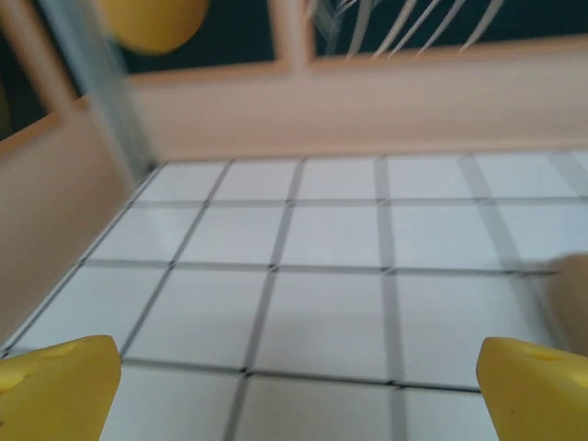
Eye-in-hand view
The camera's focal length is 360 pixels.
Input: Let me know the depth of the spot at (43, 412). Give it in inches. Leave out the unit.
Output: 2.7
Input: distance camera the box at pixel (574, 287)
Give it in inches. Leave out the unit.
Output: 9.9
Input: Next: the spot at (246, 361) or the spot at (355, 180), which is closer to the camera?
Output: spot at (246, 361)
Input: checking depth order, the spot at (151, 194) or the spot at (339, 274) nearer the camera?
Output: spot at (339, 274)
